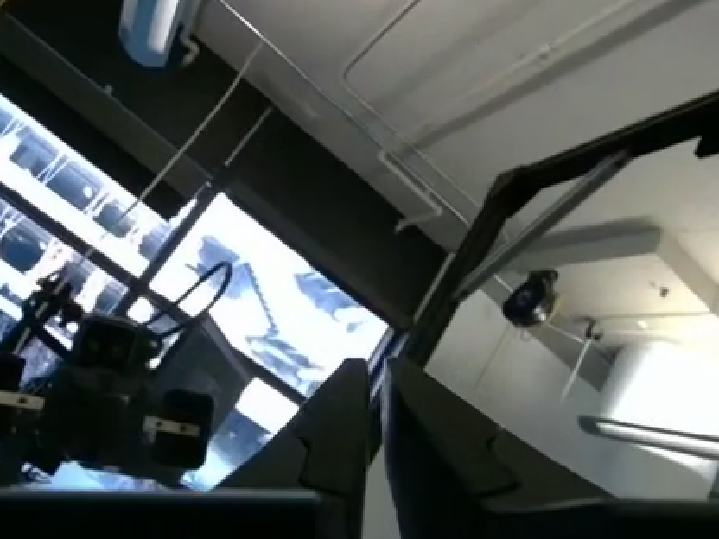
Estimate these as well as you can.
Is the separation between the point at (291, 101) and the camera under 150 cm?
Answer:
no
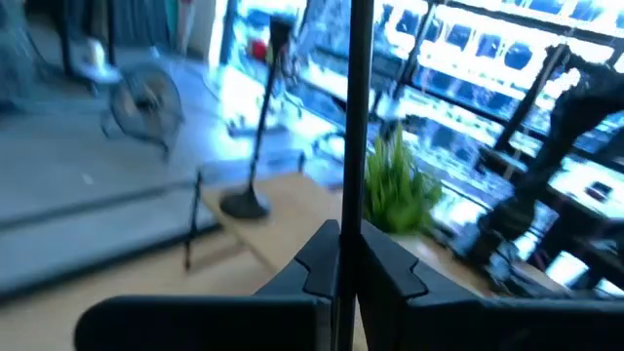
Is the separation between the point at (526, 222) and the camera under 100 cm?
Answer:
yes
